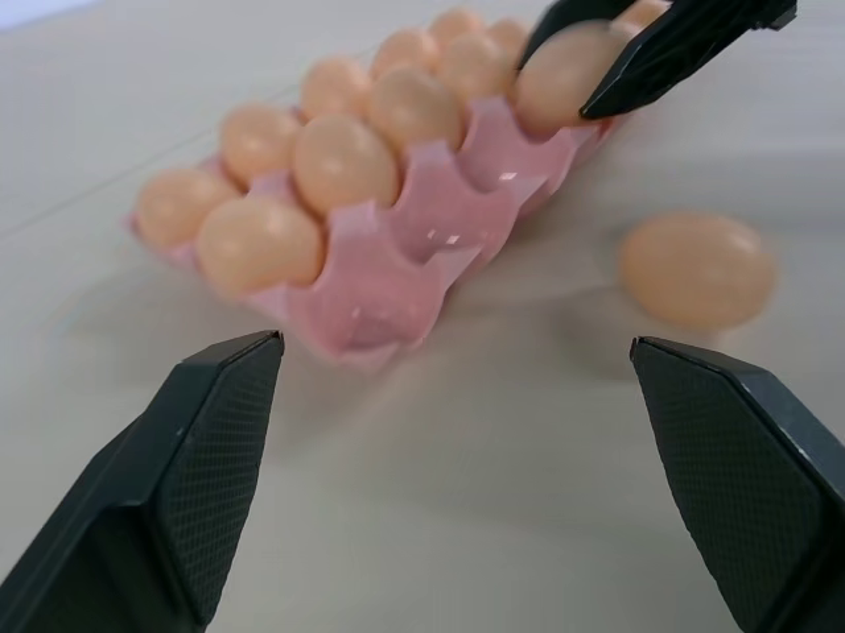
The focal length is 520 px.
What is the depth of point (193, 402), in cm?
6.7
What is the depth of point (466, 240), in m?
0.190
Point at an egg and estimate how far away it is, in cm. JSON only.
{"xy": [177, 198], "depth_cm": 17.7}
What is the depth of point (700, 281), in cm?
15.5
